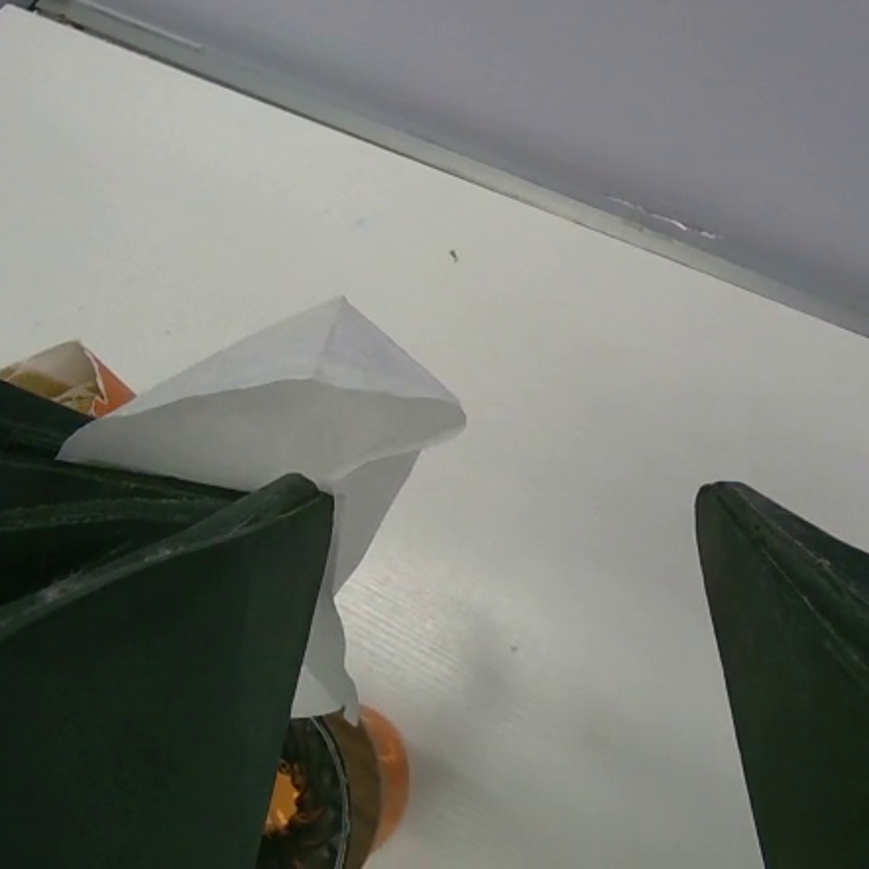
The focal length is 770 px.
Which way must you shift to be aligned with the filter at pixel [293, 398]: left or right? left
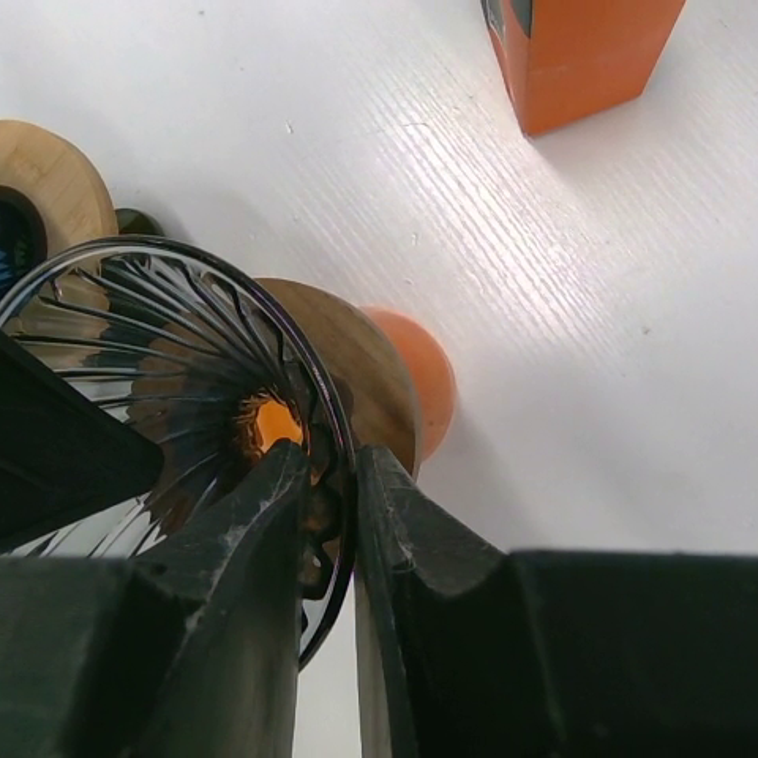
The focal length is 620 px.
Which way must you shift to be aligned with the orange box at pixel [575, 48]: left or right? right
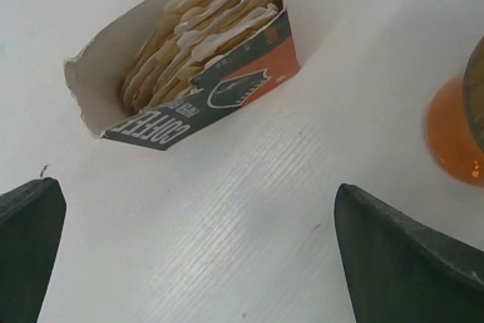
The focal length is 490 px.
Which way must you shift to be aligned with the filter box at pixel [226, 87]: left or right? right
